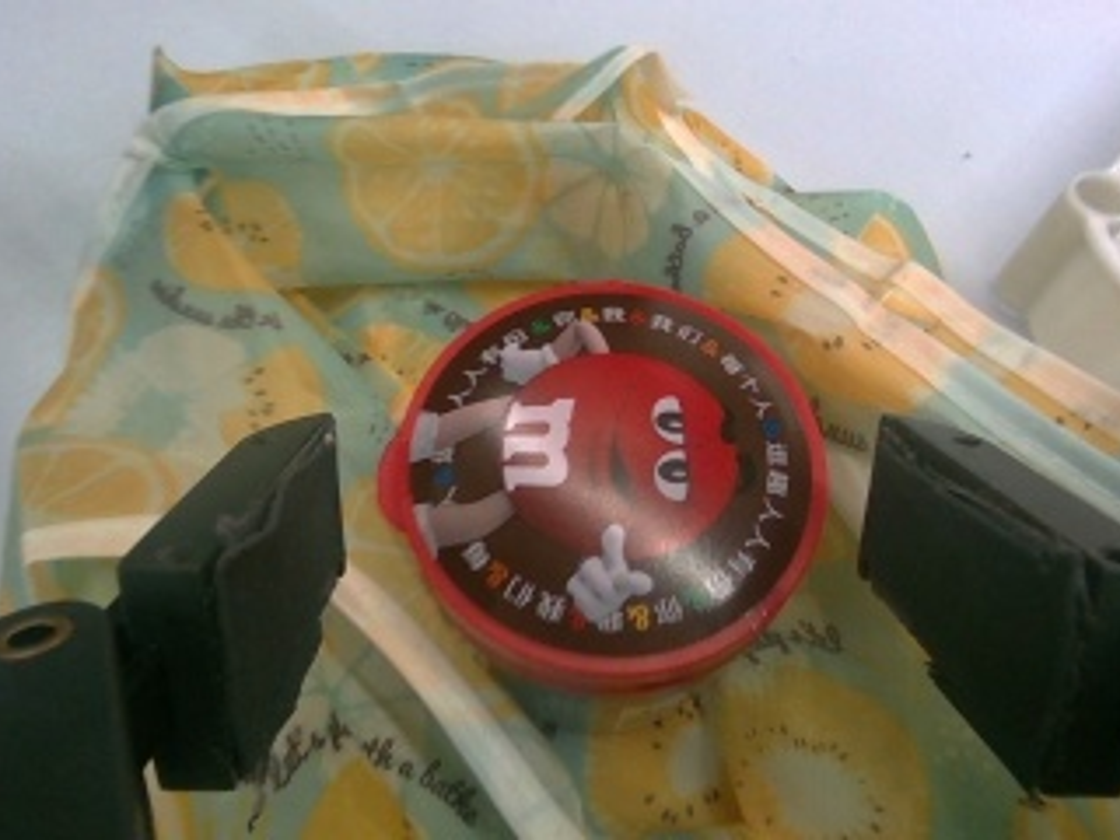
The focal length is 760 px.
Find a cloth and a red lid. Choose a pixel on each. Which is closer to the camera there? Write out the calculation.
Cloth: pixel (362, 194), depth: about 18.5 cm
Red lid: pixel (603, 474), depth: about 11.0 cm
Comparison: 11.0 < 18.5
Closer to the camera: red lid
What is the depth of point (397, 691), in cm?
15.0
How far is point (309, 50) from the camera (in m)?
0.272
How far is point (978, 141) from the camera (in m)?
0.245
